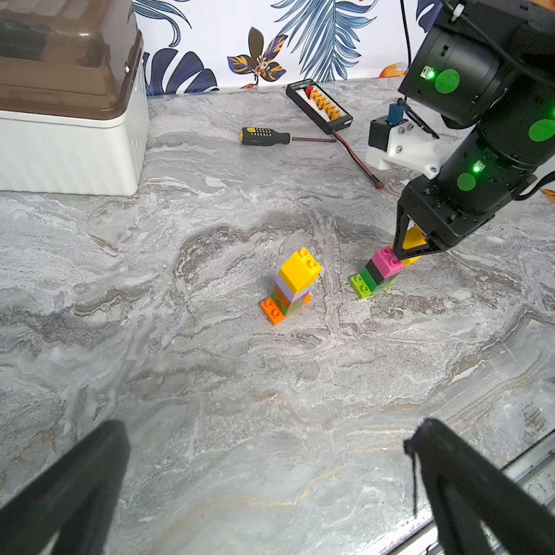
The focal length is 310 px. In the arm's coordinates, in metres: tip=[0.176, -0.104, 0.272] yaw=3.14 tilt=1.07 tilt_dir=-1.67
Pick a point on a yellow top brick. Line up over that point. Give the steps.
Yellow top brick: at (299, 272)
Going straight down, the gripper lands at: (227, 470)
Gap right in the picture ~ 0.061 m
Gap up in the picture ~ 0.169 m
Picture right, in the arm's axes = (cos(yaw), sin(yaw)) = (cos(3.14), sin(3.14)) = (-1.000, 0.002)
Picture up, in the arm's axes = (-sin(yaw), cos(yaw)) = (-0.002, -1.000)
Move = gap right * picture right + gap up * picture up = 0.061 * (-1.000, 0.002) + 0.169 * (-0.002, -1.000) = (-0.061, -0.169) m
Goal = tip + move = (0.176, -0.104) + (-0.061, -0.169) = (0.115, -0.273) m
Distance to move = sqrt((-0.061)**2 + (-0.169)**2) = 0.180 m
Lined up already (within 0.02 m)? 0.180 >= 0.02, so no
